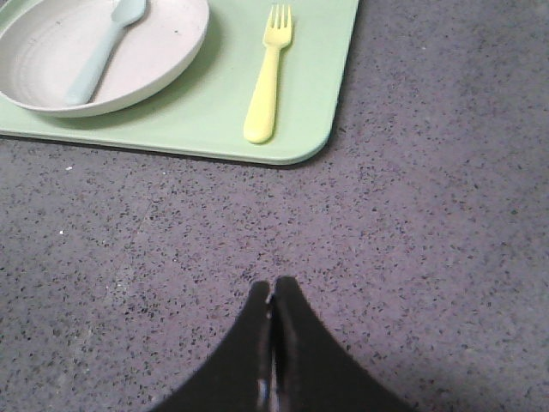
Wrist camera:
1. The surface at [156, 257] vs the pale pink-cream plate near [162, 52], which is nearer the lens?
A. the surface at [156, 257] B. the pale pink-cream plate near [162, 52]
A
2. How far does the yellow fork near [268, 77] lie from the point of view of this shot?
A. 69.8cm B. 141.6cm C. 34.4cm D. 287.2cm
C
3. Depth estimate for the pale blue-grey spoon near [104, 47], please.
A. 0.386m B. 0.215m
A
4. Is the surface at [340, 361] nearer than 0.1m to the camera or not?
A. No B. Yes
B
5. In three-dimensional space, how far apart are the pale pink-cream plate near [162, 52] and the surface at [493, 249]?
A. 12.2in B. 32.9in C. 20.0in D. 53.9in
A
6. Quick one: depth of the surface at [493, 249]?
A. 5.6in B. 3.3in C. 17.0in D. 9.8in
D
